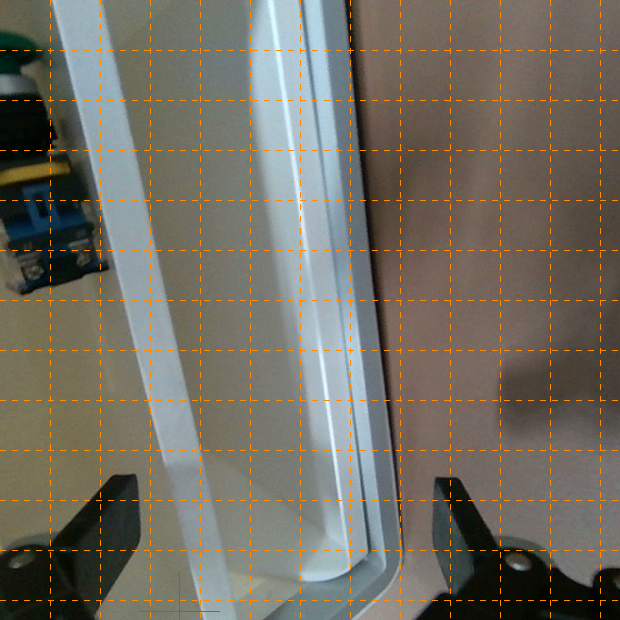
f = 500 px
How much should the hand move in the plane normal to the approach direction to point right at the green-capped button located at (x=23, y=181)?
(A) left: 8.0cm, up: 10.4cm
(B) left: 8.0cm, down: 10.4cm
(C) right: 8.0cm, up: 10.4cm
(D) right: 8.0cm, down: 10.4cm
(A) left: 8.0cm, up: 10.4cm
